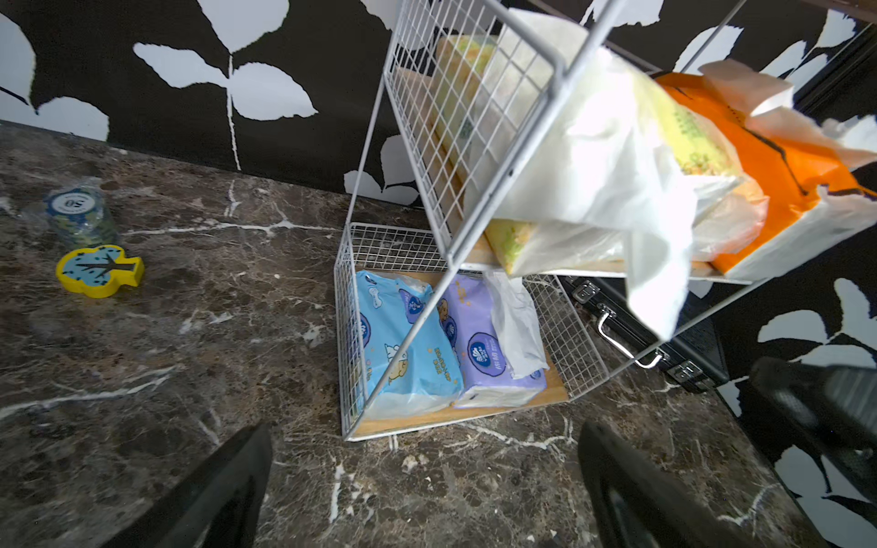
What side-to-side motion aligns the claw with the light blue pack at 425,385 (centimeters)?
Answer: Left 0.5 centimeters.
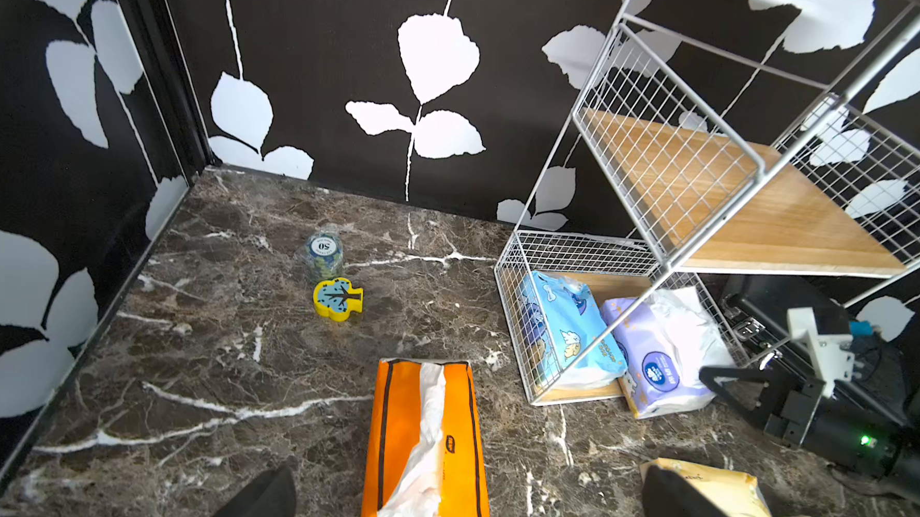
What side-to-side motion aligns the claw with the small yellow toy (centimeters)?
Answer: Left 16.0 centimeters.
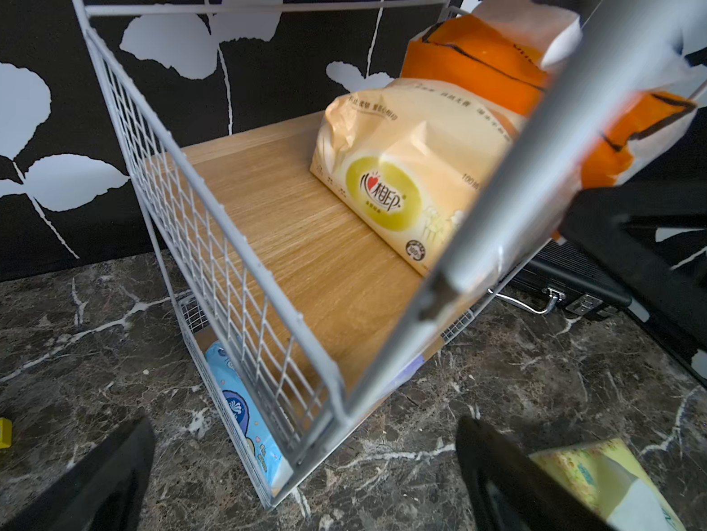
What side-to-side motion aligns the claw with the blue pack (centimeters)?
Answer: Left 4.7 centimeters.
